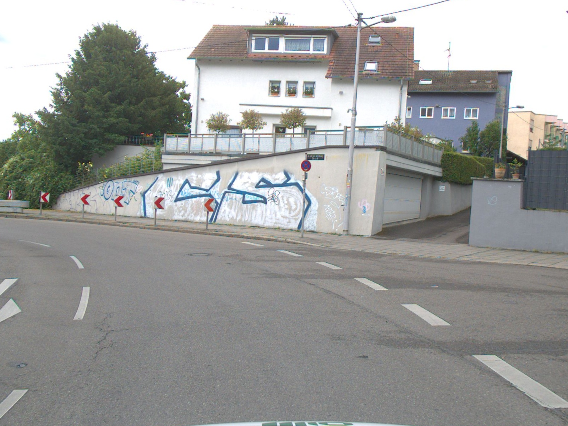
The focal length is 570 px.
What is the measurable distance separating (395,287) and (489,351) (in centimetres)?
474

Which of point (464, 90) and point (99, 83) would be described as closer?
point (99, 83)

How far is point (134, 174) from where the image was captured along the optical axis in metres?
32.9

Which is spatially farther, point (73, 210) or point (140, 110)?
point (140, 110)

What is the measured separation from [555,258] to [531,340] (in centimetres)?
1100

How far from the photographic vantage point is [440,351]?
19.8ft

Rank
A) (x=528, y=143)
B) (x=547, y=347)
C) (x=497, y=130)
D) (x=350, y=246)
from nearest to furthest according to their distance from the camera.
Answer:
(x=547, y=347)
(x=350, y=246)
(x=497, y=130)
(x=528, y=143)

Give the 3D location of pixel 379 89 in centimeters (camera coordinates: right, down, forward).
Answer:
(524, -650, 3159)

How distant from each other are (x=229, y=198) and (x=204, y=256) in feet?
38.3

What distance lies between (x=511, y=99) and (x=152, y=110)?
35769 mm

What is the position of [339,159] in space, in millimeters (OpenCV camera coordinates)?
(2285, -2115, 23732)

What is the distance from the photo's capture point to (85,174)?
4033cm

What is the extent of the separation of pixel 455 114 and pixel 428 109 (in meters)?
2.50

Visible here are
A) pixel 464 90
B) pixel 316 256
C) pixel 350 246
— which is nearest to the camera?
pixel 316 256

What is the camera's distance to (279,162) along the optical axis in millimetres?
25669

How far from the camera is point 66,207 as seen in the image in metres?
35.9

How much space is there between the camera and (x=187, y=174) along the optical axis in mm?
29379

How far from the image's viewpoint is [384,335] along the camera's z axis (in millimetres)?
6824

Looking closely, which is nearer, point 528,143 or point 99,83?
point 99,83

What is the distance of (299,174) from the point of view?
2488 cm

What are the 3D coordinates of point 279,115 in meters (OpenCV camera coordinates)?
(-0.27, -5.30, 32.53)

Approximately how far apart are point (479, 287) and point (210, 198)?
62.1ft

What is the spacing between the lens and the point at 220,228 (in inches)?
987
